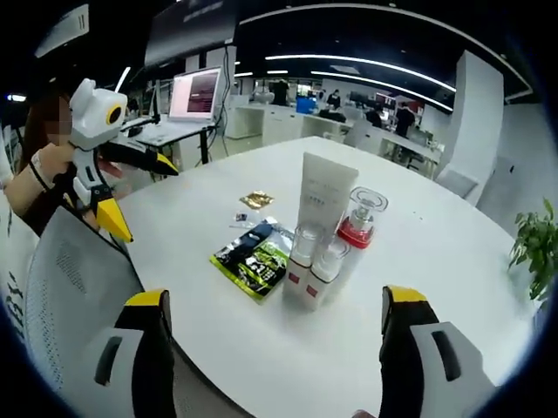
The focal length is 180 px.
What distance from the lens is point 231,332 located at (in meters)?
0.193

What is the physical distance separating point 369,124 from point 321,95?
391.5cm

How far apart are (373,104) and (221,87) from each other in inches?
201.18

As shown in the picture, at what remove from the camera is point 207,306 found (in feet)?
0.723

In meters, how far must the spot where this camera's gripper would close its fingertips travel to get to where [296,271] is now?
0.081

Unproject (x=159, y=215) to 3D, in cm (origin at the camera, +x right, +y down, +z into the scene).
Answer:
(-27.3, 1.3, 37.2)

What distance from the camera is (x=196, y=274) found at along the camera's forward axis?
0.262m

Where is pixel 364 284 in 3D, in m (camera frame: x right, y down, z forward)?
(0.146, 0.124, 0.265)

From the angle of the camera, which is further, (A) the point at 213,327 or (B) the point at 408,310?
(A) the point at 213,327

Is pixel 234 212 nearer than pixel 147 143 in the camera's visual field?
Yes

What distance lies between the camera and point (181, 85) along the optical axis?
2.054ft

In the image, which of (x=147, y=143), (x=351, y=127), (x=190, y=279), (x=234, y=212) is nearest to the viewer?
(x=190, y=279)

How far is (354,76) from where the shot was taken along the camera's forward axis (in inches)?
154.89

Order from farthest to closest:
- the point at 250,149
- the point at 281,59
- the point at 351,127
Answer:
the point at 281,59, the point at 250,149, the point at 351,127

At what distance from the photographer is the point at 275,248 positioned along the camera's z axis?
1.051ft

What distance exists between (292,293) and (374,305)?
136mm

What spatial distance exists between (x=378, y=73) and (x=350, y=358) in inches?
229.18

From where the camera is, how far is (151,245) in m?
0.297

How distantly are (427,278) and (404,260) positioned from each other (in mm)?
70

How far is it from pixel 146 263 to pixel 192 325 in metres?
0.150

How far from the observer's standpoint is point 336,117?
225.2 cm

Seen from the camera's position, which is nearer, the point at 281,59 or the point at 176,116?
the point at 176,116

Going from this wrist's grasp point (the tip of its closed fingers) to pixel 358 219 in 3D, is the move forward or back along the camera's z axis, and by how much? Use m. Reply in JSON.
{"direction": "forward", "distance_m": 0.043}

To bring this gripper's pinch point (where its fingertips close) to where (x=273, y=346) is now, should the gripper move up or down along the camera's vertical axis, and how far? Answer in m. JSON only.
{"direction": "down", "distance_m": 0.113}

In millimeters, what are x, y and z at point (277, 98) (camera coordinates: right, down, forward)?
(34, -2687, 3887)

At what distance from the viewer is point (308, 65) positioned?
4.240 meters

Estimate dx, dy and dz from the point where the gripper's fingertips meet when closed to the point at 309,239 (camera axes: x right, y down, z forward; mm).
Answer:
(23, -25, 55)
